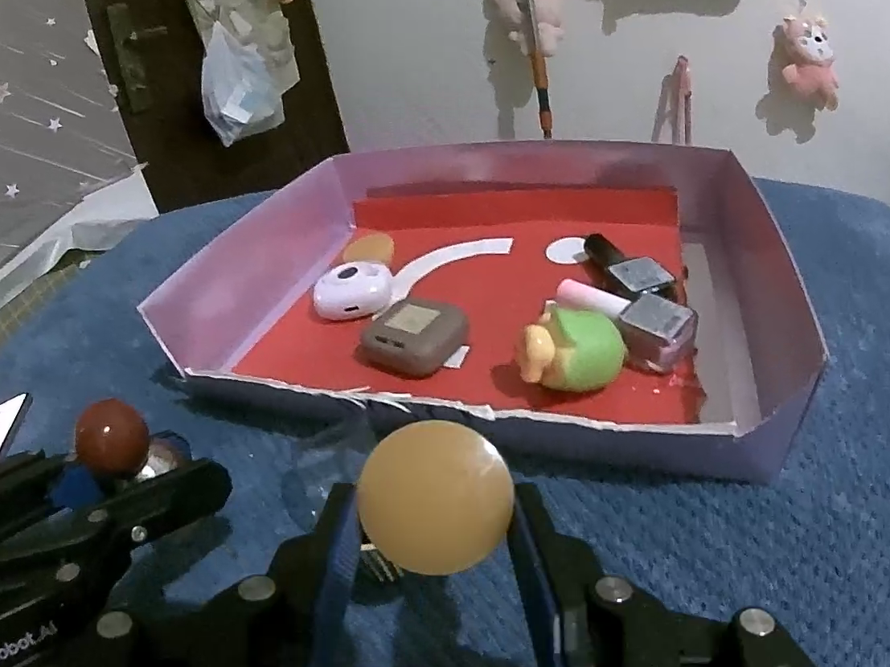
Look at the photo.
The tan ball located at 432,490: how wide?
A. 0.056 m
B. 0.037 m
B
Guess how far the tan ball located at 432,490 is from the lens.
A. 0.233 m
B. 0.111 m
B
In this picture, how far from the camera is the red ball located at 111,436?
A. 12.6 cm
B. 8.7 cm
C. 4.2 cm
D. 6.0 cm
A
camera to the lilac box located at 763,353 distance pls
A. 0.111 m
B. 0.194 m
B
